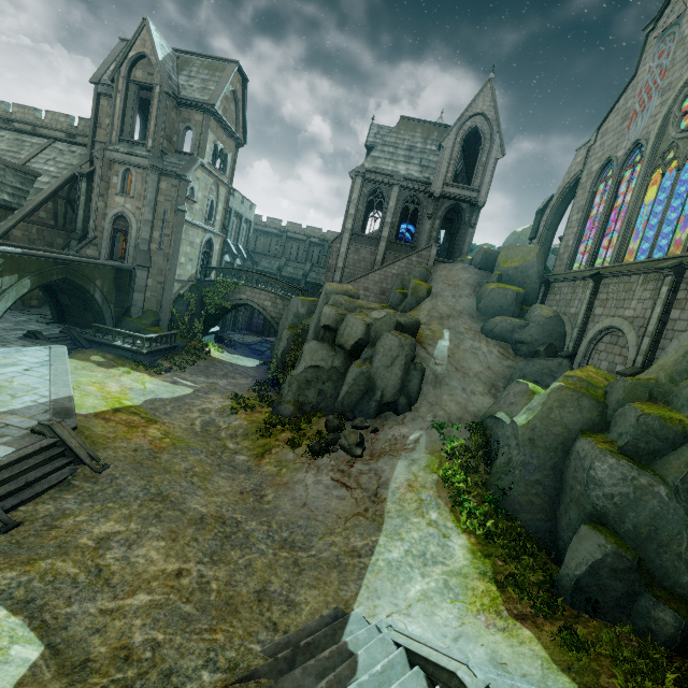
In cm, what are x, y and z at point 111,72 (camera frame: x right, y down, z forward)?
(-1650, -1925, 2439)

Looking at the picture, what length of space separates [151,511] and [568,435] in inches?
528

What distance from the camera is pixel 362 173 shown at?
29.7 m

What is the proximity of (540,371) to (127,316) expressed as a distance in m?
27.3

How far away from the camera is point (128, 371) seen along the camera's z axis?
69.1 ft

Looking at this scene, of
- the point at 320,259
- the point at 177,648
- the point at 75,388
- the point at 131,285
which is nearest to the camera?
the point at 177,648

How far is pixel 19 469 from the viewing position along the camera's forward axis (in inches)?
377

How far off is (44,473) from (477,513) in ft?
44.1

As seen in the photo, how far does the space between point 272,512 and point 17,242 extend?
2765 centimetres

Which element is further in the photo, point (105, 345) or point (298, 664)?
point (105, 345)

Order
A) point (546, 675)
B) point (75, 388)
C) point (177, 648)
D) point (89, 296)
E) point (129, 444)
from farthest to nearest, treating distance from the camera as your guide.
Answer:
point (89, 296), point (75, 388), point (129, 444), point (546, 675), point (177, 648)

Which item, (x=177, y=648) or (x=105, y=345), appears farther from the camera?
(x=105, y=345)

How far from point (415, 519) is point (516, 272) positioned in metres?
18.9

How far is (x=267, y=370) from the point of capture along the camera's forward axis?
2975 cm

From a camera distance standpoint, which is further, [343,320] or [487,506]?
[343,320]

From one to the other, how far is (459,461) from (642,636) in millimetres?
6573

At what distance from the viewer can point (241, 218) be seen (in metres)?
41.9

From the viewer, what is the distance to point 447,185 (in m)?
29.0

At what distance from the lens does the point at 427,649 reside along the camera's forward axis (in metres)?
6.90

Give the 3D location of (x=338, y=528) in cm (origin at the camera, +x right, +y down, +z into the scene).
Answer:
(-19, 607, 1133)

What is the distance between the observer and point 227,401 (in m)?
20.4

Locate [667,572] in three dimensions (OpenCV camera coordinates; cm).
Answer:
(767, 542, 816)

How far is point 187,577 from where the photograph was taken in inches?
328
